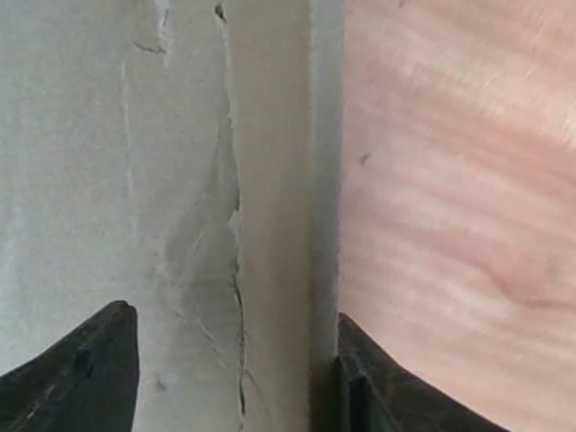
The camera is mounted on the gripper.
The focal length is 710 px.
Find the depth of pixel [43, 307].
approx. 0.164 m
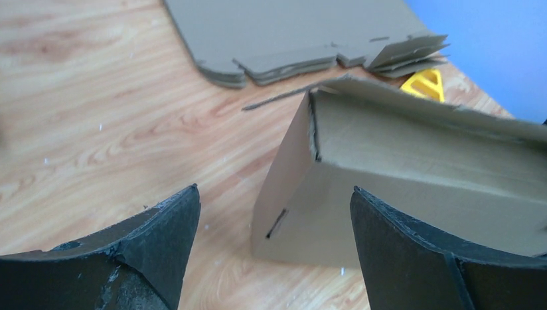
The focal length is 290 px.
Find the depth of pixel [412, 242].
approx. 0.082 m
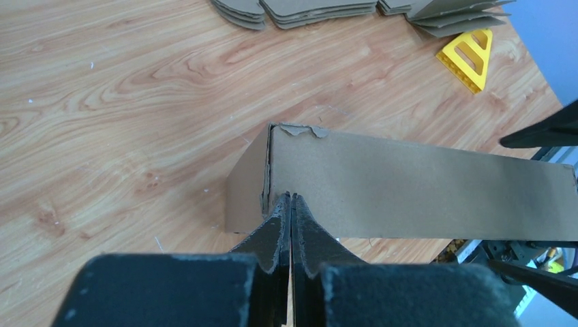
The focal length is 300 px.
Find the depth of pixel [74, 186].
approx. 0.276 m
